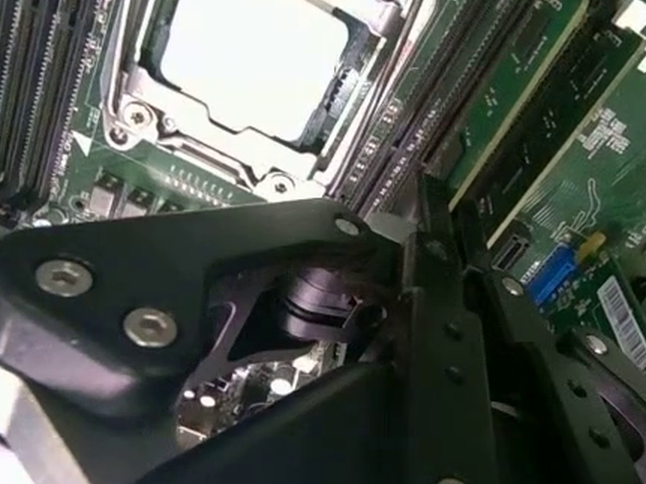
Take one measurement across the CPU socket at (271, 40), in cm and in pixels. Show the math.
Real span ≈ 7.7 cm
Endpoints: (125, 11), (404, 67)
Apparent span = √((404 − 125)² + (67 − 11)²) = 285 px
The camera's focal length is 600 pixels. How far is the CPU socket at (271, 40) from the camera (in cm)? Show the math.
Depth = focal length × real span / apparent span = 600 × 7.7 / 285 = 16.2 cm
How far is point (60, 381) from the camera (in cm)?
6.7
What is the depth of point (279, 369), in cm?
22.7
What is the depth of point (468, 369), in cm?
8.6
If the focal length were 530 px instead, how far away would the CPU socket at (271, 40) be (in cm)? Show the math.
Depth = focal length × real span / apparent span = 530 × 7.7 / 285 = 14.3 cm
